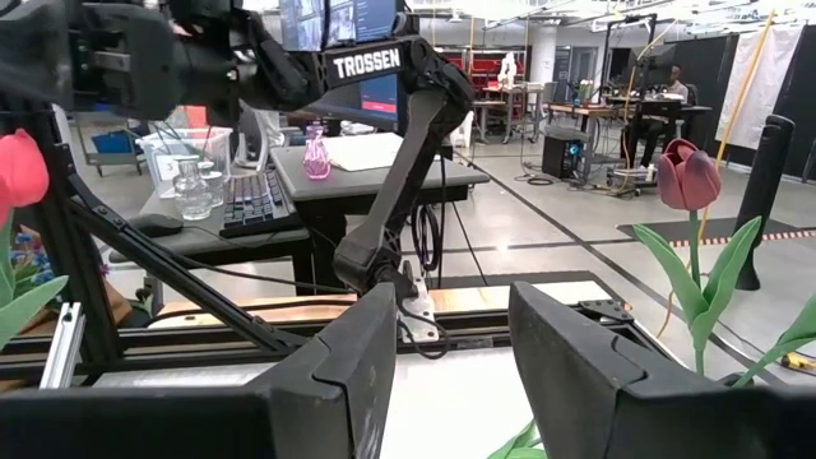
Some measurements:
Q: If the image centre were the origin and the x-axis pointed left, would the long green leaf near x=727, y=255's x value be negative or positive?
A: negative
Q: Someone facing the camera is told to glance toward the long green leaf. With 12 o'clock straight ahead, should they glance nearer 9 o'clock or 3 o'clock?
A: 9 o'clock
